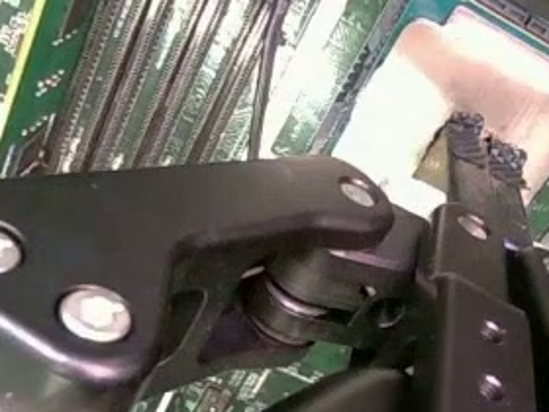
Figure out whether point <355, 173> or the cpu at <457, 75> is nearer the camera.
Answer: point <355, 173>
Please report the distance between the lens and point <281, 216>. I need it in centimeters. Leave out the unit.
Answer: 9.9
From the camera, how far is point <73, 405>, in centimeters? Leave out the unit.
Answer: 6.9
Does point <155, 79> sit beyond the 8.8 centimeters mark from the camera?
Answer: Yes
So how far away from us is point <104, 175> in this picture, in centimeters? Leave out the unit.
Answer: 9.2
